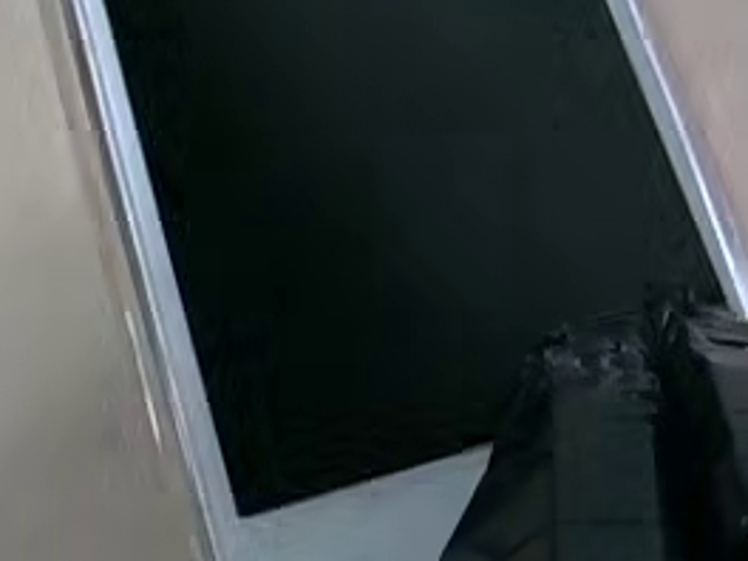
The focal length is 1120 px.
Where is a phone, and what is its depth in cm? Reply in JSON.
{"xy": [378, 123], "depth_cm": 10.9}
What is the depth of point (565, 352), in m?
0.085
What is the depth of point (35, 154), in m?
0.105
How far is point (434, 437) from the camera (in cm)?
9.9
